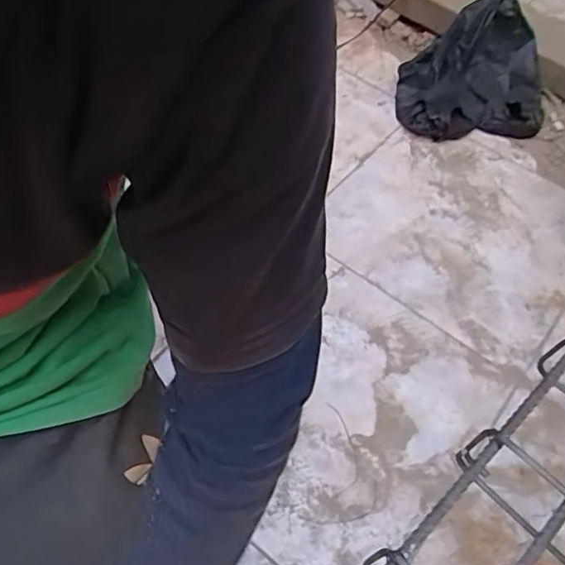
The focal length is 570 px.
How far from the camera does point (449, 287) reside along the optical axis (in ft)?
2.94

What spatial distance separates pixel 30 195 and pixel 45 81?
0.165ft

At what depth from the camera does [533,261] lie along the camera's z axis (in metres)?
0.95

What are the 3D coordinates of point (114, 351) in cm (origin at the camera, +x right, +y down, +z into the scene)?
(-13.2, 5.4, 44.0)

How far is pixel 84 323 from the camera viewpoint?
16.89 inches

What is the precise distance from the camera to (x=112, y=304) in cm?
43.9

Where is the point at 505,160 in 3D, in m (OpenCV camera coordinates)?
(0.412, -0.225, 1.089)

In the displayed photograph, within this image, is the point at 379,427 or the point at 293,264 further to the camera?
the point at 379,427

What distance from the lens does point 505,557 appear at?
26.03 inches

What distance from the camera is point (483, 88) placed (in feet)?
3.72

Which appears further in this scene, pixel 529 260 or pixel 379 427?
pixel 529 260

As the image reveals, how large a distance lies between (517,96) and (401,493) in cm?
83.0

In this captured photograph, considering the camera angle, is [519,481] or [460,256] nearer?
[519,481]

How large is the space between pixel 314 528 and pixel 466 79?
0.89 m

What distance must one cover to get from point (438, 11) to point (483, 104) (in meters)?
0.34

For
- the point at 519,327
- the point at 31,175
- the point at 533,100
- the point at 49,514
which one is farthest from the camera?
the point at 533,100

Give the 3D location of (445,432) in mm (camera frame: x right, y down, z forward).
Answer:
(211, 195, 749)

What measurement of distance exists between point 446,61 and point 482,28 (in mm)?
92

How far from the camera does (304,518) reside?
0.68m

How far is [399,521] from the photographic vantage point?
67.8 centimetres

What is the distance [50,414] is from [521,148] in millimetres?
996

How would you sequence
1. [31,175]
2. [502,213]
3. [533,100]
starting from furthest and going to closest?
[533,100]
[502,213]
[31,175]

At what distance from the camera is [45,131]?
189 millimetres
